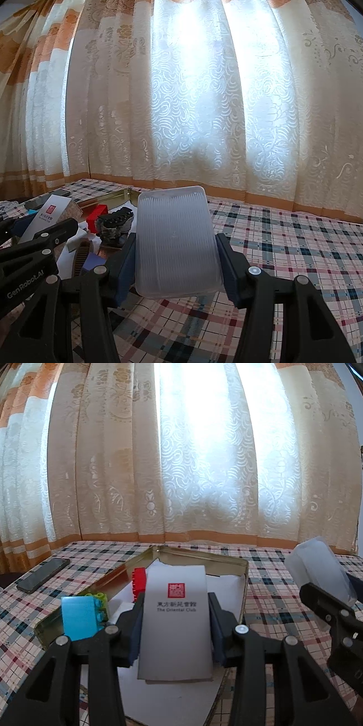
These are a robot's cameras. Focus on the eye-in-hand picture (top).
Q: i need the depth for the plaid tablecloth seen at [299, 251]
A: 0.244 meters
Q: what is distance of the point at [44, 228] to the camera
A: 0.120 meters
Q: Estimate the distance from the camera to the black bristly brush seen at [115, 223].
A: 0.223 meters
Q: How far away from the viewer does the brown comb seen at [81, 256] sit?
A: 0.197 meters
